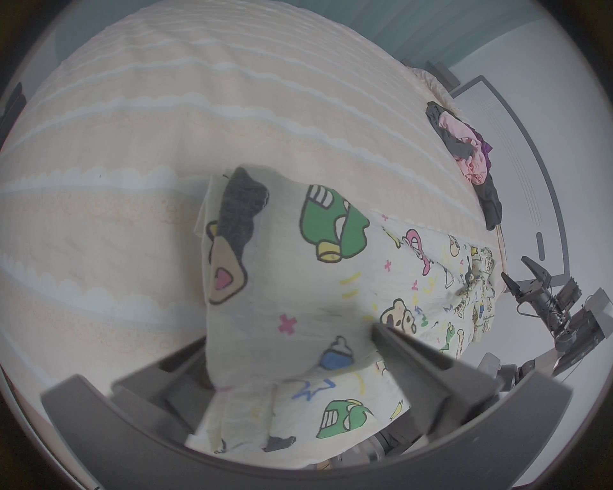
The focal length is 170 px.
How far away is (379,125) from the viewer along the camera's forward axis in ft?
0.624

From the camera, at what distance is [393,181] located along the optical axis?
0.171 metres

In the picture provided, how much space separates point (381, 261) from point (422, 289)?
72mm

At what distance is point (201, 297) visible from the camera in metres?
0.078

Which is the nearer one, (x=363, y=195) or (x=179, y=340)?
(x=179, y=340)

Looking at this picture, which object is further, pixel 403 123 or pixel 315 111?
pixel 403 123

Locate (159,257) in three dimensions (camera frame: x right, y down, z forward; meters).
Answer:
(-0.081, 0.007, 0.072)

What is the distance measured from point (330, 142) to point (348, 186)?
0.160 ft

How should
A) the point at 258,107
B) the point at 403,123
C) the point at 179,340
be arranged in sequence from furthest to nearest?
the point at 403,123
the point at 258,107
the point at 179,340

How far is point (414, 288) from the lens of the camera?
4.86 inches

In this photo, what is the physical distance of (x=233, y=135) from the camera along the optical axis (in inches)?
4.04

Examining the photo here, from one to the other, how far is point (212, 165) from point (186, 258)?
0.061m

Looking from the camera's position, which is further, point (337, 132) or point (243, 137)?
point (337, 132)

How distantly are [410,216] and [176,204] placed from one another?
0.719ft

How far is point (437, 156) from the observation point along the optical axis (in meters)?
0.281

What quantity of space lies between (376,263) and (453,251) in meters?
0.194

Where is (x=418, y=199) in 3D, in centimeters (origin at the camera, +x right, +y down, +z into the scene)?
(15.0, -6.1, 19.0)

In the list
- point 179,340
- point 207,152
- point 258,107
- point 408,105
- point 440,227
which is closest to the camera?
point 179,340

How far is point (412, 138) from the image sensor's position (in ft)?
0.769

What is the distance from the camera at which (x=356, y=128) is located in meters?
0.165

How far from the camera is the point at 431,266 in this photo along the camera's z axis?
0.137 m

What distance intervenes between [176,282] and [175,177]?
6.4 cm

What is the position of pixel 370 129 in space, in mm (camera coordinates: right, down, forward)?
(83, -150, 178)
